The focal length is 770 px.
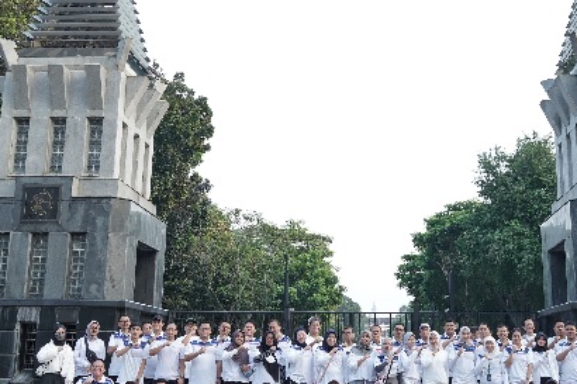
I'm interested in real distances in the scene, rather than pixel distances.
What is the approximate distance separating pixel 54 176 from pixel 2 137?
2.29 m

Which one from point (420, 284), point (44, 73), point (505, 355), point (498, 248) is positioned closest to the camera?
point (505, 355)

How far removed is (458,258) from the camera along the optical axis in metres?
45.4

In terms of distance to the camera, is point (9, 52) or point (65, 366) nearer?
point (65, 366)

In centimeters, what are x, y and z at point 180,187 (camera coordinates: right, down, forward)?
(-469, -18, 3469)

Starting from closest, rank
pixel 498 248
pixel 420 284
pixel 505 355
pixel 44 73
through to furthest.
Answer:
pixel 505 355
pixel 44 73
pixel 498 248
pixel 420 284

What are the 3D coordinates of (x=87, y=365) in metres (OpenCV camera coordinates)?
(-3.48, 3.03, 13.86)

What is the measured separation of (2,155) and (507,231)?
2589 cm

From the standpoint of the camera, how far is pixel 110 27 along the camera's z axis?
2619 centimetres

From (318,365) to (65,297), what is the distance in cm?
1227

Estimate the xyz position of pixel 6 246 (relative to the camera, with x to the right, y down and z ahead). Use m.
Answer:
(-8.60, 1.70, 24.67)

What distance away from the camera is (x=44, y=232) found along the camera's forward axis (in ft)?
80.0

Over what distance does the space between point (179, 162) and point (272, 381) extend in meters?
21.5

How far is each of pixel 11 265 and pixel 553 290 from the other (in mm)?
17238

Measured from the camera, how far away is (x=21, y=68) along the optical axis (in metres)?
25.5

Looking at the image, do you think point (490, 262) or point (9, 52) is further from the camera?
point (490, 262)

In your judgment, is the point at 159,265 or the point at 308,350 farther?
the point at 159,265

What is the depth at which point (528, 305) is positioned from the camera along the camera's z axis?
42.3 metres

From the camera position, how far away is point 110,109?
2504cm

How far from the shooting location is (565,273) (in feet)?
82.9

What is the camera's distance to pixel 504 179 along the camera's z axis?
42.9 metres

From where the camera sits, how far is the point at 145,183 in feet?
91.4

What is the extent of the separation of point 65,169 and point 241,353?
13.3 m
